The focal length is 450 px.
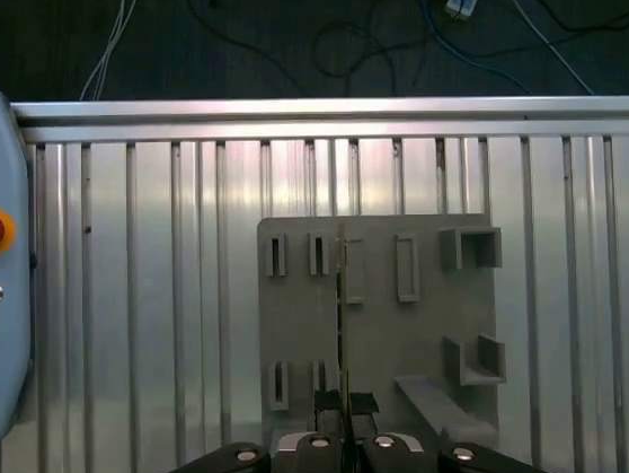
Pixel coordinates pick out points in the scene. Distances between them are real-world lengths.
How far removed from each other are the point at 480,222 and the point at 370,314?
128 mm

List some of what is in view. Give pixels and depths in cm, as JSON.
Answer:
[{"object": "slatted bench", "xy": [586, 300], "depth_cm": 40.5}]

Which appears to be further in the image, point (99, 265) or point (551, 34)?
point (551, 34)

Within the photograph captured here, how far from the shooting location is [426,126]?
406 mm

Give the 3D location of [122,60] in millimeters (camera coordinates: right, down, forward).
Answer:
(-532, -487, 1230)

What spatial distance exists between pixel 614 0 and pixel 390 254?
140.6cm

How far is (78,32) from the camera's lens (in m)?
1.24

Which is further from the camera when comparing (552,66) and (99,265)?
(552,66)

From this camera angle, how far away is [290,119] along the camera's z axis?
409 mm

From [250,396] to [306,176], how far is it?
201 mm

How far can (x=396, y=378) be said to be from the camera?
1.268ft

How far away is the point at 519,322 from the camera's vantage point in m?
0.40

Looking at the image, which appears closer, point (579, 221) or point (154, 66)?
point (579, 221)

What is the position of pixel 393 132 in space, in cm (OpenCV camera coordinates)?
(7.2, -9.4, 40.5)

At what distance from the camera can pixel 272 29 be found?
1241 millimetres

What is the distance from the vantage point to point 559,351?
1.321 ft

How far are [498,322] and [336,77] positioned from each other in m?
0.99

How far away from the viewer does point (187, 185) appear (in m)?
0.40
